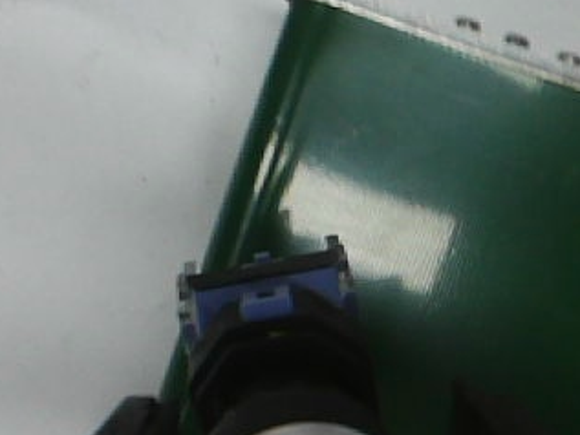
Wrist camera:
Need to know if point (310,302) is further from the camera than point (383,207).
No
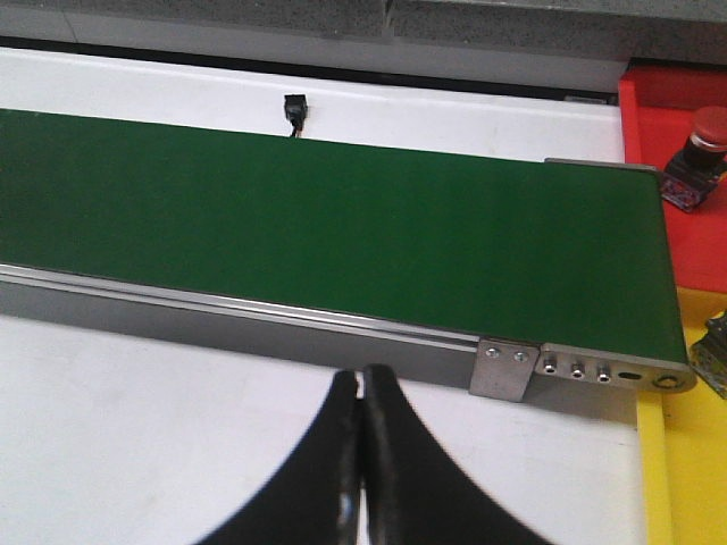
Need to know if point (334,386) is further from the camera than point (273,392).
No
